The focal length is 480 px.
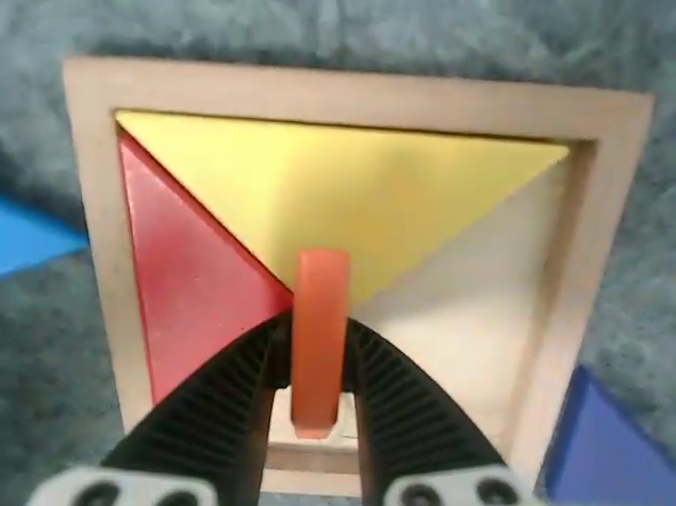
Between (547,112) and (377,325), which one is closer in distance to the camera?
(547,112)

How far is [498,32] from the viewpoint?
0.102 meters

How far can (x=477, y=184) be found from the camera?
0.361ft

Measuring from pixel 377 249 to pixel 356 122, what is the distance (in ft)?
0.102

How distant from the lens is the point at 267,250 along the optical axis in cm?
12.0

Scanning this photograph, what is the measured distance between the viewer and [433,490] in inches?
2.92

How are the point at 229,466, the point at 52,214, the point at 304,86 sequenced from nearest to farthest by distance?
the point at 229,466 → the point at 304,86 → the point at 52,214

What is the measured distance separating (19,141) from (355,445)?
4.91 inches

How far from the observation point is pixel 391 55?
0.345ft

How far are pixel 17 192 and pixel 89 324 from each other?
4.1 cm

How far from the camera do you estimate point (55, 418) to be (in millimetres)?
157

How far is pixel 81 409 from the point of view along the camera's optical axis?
154mm

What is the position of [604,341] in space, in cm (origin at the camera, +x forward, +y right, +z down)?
(13.5, 7.3, 2.4)

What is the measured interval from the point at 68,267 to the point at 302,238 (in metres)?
0.068

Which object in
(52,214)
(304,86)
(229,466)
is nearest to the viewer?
(229,466)

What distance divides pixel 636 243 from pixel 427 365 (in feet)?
0.202

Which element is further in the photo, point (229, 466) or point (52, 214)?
point (52, 214)

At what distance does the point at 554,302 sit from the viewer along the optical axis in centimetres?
11.9

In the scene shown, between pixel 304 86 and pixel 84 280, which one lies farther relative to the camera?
pixel 84 280

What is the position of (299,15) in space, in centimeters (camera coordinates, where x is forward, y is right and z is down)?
(10.3, -0.8, -5.1)

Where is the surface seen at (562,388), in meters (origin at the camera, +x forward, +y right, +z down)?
(0.129, 0.059, 0.036)

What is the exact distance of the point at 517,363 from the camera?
0.441 feet

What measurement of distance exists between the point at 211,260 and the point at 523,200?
0.254 feet
